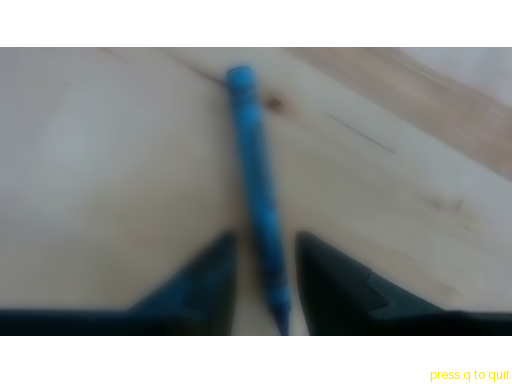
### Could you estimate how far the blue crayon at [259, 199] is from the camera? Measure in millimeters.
It's roughly 105 mm from the lens.

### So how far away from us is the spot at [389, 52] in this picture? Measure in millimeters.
Somewhere near 111 mm.

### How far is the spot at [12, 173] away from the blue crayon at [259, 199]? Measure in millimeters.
Somewhere around 82 mm.

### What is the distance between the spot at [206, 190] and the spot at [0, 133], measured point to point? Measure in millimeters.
Around 70 mm.

